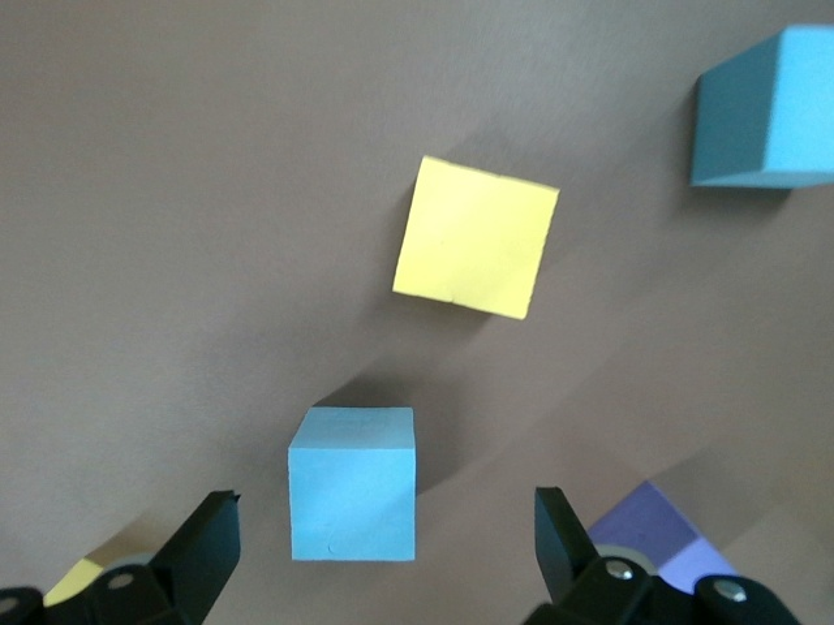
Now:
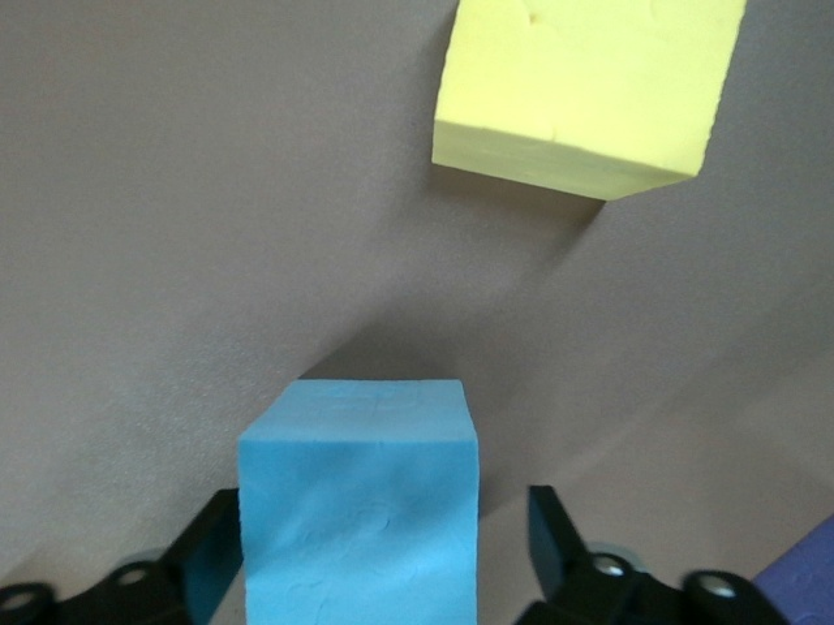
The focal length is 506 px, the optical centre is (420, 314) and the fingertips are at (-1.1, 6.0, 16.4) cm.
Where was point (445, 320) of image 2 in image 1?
[402, 372]
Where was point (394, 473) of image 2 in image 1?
[371, 467]
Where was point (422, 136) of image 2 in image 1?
[388, 266]
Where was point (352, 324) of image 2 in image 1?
[346, 374]
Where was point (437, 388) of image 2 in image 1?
[397, 414]
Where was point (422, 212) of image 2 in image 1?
[388, 308]
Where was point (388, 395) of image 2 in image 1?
[368, 419]
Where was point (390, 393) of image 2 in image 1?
[369, 418]
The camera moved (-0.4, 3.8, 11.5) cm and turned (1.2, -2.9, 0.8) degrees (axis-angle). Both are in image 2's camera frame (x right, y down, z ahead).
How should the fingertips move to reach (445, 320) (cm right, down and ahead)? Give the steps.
In image 1: (402, 372)
Lens distortion: small
Without the rotation = (402, 372) rotated by (-1.2, 2.9, -0.8) degrees = (428, 383)
Disparity in y = 383 - 320 = 63 px
Pixels from centre = 383 - 314 = 69 px
Depth = (focal length * move down - pixels from centre * move ahead) / disparity = (506 * 3.8 - 69 * 11.5) / 63 = (1922.8 - 793.5) / 63 = 1129.3 / 63 = 17.9 cm
Right of the camera = (x - centre x) * depth / focal length = (445 - 420) * 17.9 / 506 = 0.9 cm
Down from the camera = (y - centre y) * depth / focal length = (320 - 314) * 17.9 / 506 = 0.2 cm
From the fingertips = (right, down, depth) - fingertips = (0.9, 0.2, 17.9) - (-1.1, 6.0, 16.4) = (2.0, -5.8, 1.5) cm
Would closing now pinch that exact spot? no
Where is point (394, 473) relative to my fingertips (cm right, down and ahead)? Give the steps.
In image 1: (371, 467)
Lens distortion: small
Without the rotation = (371, 467) rotated by (-1.2, 2.9, -0.8) degrees = (399, 479)
Disparity in y = 479 - 473 = 6 px, too small to triangulate
Estimated depth ≈ 11.7 cm
Right of the camera = (x - centre x) * depth / focal length = (394 - 420) * 11.7 / 506 = -0.6 cm
Down from the camera = (y - centre y) * depth / focal length = (473 - 314) * 11.7 / 506 = 3.7 cm
From the fingertips = (right, down, depth) - fingertips = (-0.6, 3.7, 11.7) - (-1.1, 6.0, 16.4) = (0.5, -2.3, -4.7) cm
Would closing now pinch that exact spot? no
